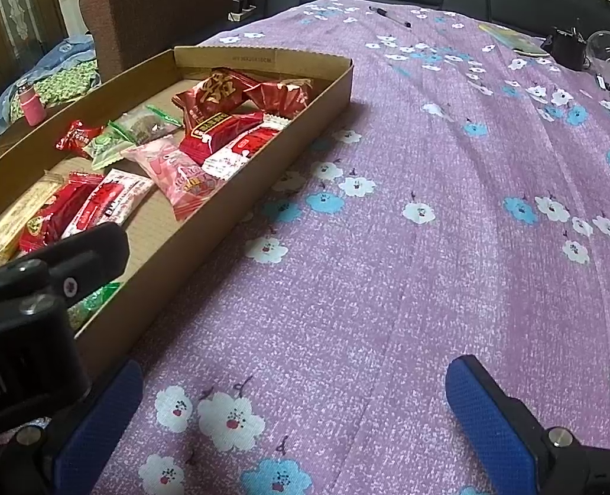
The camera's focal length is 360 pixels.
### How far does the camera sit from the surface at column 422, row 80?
Depth: 12.7 inches.

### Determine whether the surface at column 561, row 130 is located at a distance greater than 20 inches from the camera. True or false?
false

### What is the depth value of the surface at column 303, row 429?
Roughly 4.9 inches.

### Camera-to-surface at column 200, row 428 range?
Roughly 4.9 inches.

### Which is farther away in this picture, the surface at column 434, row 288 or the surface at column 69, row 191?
It's the surface at column 69, row 191.

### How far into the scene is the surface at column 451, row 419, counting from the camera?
Estimated at 4.8 inches.

